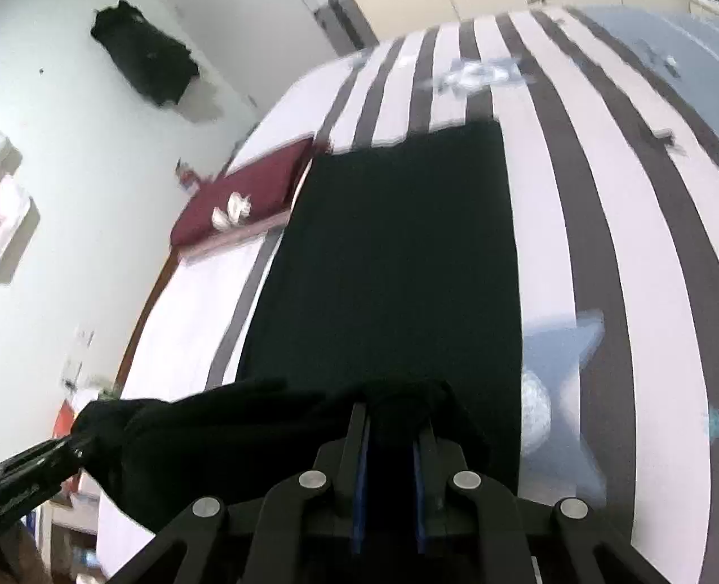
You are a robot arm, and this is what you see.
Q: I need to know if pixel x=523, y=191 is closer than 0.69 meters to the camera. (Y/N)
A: Y
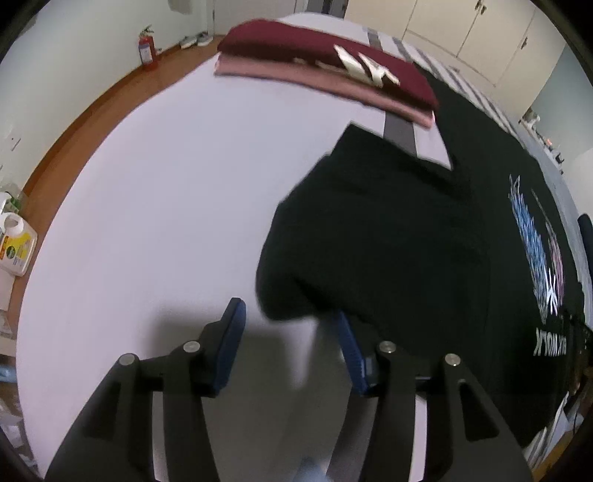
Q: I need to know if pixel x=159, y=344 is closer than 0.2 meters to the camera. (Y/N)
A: Y
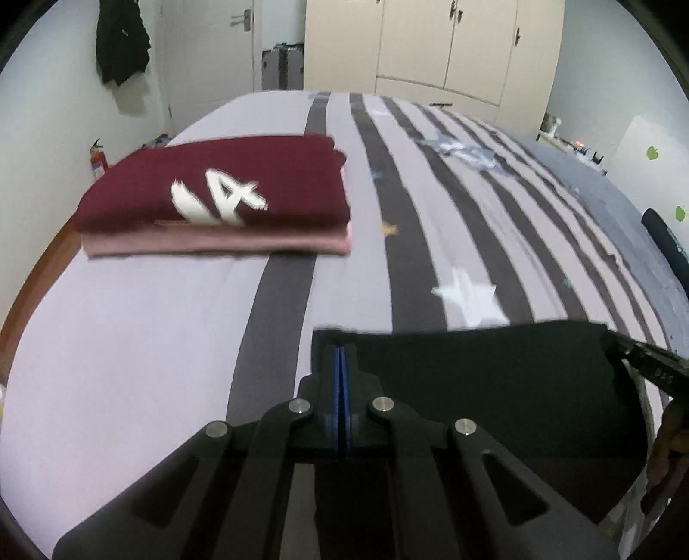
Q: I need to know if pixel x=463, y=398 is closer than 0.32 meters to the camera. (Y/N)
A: Y
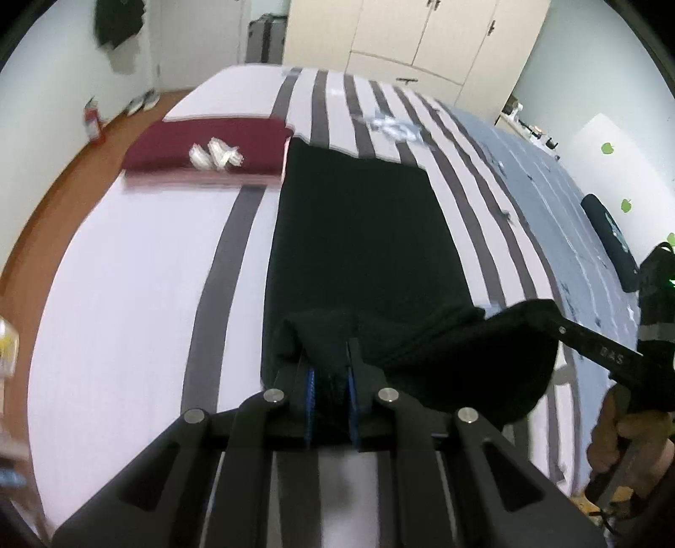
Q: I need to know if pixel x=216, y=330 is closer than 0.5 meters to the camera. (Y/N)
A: Y
